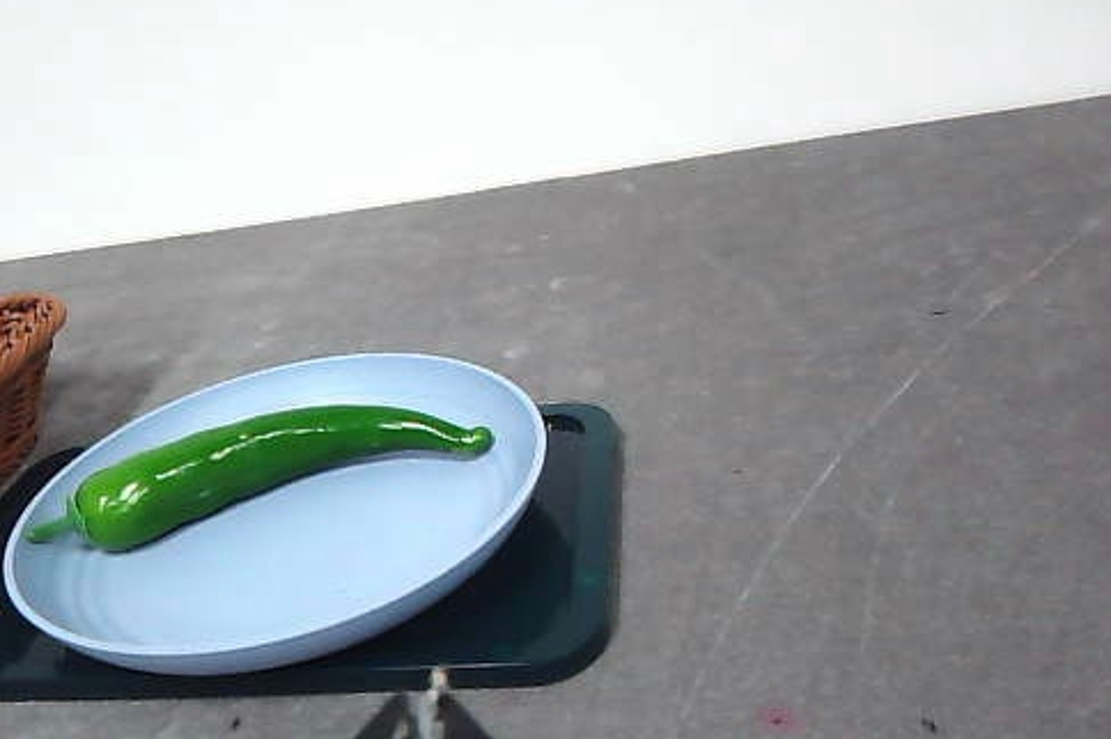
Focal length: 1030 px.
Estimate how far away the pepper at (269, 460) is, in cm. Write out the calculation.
Physical size: about 16.0 cm
Edges: (32, 525), (433, 417)
Size in pixels = sqrt((433 - 32)^2 + (525 - 417)^2) = 415 px
Depth = focal length * physical size / size in pixels = 1030 * 16.0 / 415 = 39.7 cm
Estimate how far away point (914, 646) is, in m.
0.29
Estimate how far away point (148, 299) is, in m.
0.68
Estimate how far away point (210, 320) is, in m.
0.62
